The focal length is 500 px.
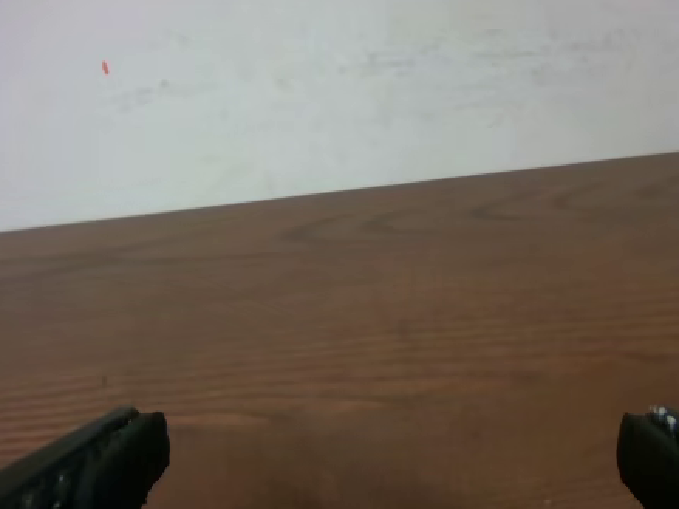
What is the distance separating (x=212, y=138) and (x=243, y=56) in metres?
0.097

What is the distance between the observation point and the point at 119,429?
3.34 inches

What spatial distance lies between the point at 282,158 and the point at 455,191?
0.207 meters

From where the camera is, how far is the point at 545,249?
17.86 inches

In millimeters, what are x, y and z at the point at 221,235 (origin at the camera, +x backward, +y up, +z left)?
(-555, 20, 123)

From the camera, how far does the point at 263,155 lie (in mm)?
597

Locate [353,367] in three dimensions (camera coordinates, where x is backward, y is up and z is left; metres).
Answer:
(-0.354, -0.079, -0.011)

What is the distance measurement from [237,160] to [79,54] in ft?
0.602

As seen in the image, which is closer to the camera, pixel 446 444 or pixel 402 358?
pixel 446 444

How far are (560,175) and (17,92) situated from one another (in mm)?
608

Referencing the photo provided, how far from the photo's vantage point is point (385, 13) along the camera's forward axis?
1.733ft

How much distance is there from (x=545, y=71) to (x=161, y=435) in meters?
0.589

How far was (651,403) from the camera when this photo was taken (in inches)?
11.37

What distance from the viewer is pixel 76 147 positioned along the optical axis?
0.589m

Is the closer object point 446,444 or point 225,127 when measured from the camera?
point 446,444

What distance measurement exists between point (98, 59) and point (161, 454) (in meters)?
0.551

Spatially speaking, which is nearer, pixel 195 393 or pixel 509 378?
pixel 509 378

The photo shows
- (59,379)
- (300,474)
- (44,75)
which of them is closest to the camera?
(300,474)

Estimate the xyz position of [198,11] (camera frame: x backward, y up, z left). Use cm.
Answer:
(-52.7, 24.5, 14.0)

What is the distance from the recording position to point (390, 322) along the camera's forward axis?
39.1cm

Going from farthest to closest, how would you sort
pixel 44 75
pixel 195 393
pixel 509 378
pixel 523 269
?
pixel 44 75
pixel 523 269
pixel 195 393
pixel 509 378

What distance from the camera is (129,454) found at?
0.085 m

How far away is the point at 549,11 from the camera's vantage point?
530mm
